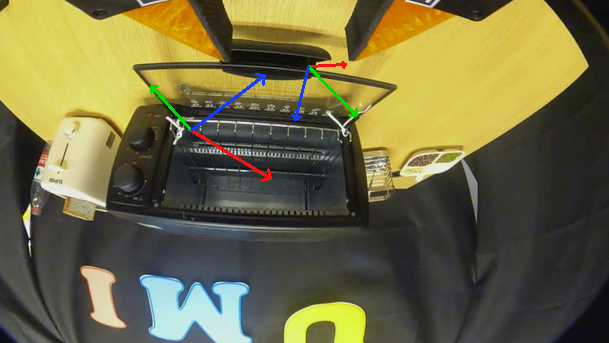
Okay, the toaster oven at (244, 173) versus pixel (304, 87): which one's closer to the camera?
Pixel (304, 87).
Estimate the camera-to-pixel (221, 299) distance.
Approximately 0.634 metres.
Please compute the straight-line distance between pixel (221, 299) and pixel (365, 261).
Approximately 0.486 metres.
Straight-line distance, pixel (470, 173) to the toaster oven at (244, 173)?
Approximately 0.977 metres.
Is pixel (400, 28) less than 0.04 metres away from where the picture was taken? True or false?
False.
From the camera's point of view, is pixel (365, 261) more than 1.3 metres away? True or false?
False.
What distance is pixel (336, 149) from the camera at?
Approximately 0.369 metres.
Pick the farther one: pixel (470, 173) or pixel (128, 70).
Pixel (470, 173).
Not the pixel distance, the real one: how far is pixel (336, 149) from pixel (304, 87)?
Approximately 0.120 metres.
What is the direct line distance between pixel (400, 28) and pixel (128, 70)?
Approximately 0.313 metres.
